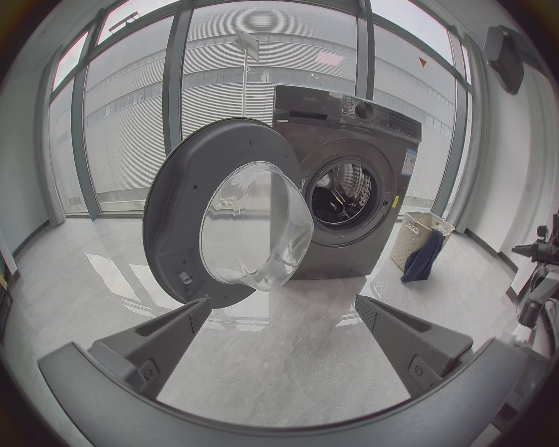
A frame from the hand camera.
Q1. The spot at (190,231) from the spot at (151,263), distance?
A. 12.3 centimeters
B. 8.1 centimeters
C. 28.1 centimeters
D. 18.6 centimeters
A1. B. 8.1 centimeters

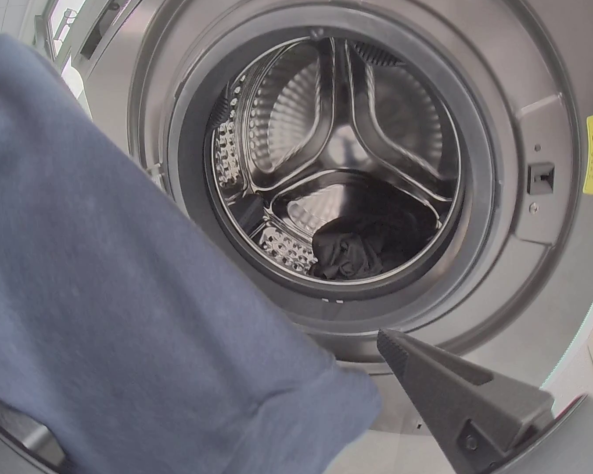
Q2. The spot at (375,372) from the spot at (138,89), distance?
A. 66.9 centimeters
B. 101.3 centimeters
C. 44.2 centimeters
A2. C. 44.2 centimeters

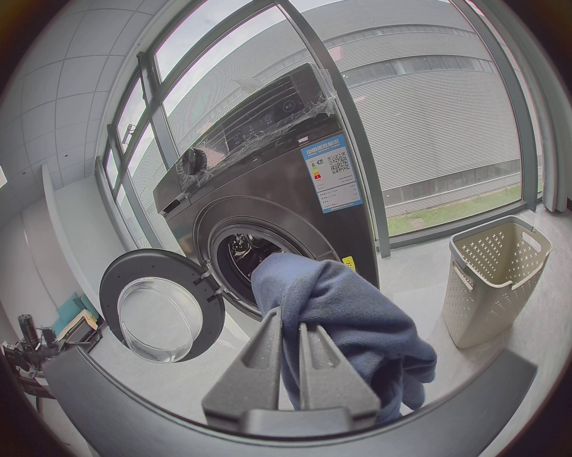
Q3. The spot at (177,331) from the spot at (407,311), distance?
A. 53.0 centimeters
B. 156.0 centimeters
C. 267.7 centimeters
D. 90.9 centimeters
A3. D. 90.9 centimeters

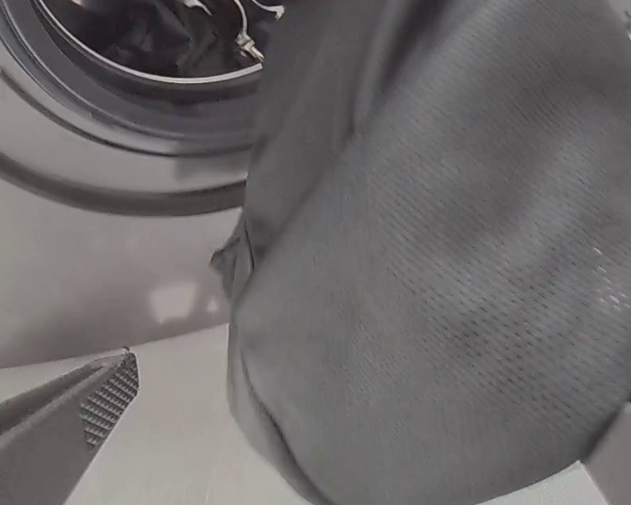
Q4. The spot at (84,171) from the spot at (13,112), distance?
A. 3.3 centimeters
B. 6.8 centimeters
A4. B. 6.8 centimeters

